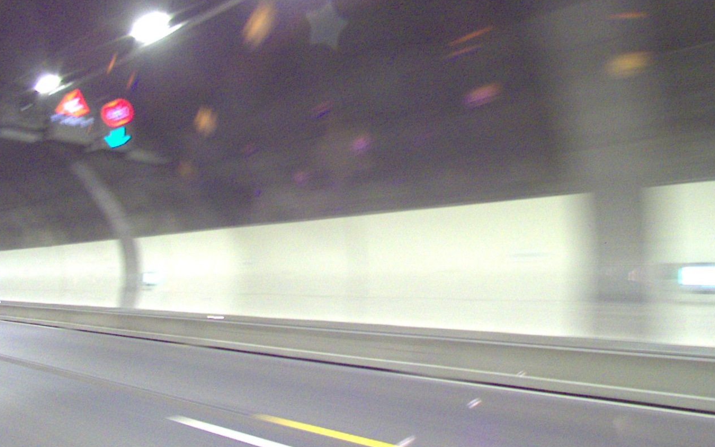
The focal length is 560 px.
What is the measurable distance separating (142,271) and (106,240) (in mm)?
3016

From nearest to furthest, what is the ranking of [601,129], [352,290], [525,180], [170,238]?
[601,129] → [525,180] → [352,290] → [170,238]

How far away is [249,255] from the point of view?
19092mm

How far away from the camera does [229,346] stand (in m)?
10.8

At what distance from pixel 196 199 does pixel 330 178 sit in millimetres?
6397

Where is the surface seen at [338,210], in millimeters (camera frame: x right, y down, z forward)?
(-536, -342, 16191)

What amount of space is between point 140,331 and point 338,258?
5.92m

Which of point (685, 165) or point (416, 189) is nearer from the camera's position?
point (685, 165)

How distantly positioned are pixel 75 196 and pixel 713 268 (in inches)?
947

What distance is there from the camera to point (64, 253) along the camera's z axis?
2842 cm

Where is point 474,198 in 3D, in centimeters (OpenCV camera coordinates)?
(277, -56, 1343)

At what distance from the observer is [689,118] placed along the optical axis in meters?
10.3

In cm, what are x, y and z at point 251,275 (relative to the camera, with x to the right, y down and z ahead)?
(-359, 171, 1895)

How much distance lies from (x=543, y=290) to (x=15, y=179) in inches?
979

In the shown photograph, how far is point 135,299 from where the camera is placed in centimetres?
2359

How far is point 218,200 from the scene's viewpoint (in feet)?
63.2

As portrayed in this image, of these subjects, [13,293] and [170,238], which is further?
[13,293]

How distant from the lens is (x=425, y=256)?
14508 millimetres

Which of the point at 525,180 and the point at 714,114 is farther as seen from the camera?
the point at 525,180

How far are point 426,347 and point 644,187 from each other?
616 centimetres

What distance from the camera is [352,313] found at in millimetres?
15736

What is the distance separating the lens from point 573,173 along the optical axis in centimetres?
1188

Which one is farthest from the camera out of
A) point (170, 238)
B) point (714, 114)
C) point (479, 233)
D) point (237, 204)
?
point (170, 238)
